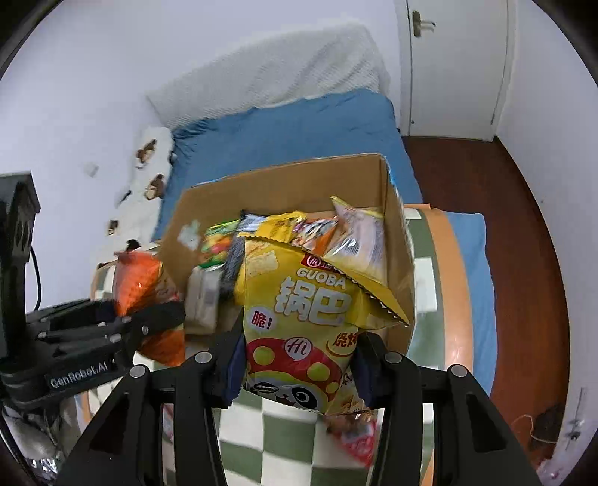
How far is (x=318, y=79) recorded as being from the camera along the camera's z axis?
1070 millimetres

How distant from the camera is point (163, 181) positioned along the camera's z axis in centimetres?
106.6

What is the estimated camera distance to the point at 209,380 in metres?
0.067

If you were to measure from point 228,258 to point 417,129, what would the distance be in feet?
5.653

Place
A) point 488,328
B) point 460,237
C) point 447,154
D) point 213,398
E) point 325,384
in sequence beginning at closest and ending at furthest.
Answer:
point 213,398, point 325,384, point 488,328, point 460,237, point 447,154

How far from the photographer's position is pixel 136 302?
0.136 m

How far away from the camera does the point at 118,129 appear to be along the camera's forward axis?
37.24 inches

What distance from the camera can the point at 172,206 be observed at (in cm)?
102.6

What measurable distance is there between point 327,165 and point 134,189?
1268 millimetres

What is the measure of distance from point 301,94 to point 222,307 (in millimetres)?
1346

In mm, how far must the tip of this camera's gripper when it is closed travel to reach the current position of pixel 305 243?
184

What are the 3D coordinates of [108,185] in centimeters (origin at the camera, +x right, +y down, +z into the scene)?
(-108.7, -39.2, 95.8)

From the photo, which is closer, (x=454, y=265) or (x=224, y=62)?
(x=454, y=265)

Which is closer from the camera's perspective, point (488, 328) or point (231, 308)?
point (488, 328)

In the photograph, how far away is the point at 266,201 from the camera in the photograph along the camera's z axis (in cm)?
36.5

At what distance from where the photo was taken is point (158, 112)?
1217 millimetres

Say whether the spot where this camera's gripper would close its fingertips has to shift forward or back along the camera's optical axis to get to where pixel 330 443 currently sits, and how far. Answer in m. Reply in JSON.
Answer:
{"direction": "forward", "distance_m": 0.085}

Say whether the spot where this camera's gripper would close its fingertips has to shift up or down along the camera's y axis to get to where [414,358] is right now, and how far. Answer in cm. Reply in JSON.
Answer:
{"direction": "down", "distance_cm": 9.0}

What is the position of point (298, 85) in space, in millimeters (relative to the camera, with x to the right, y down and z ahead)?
(2, -1001, 1116)

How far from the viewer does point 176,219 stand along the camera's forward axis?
0.333 meters

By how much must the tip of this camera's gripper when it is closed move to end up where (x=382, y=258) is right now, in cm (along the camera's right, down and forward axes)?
(10.1, -3.1, 13.9)

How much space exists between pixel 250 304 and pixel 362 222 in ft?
0.722

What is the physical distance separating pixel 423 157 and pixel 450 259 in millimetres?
1434

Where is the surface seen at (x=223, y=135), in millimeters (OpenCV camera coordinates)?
(-434, -687, 1177)

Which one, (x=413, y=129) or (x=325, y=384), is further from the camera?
(x=413, y=129)

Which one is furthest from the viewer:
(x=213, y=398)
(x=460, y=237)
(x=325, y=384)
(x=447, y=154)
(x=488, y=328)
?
(x=447, y=154)

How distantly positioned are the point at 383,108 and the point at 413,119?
1.864 ft
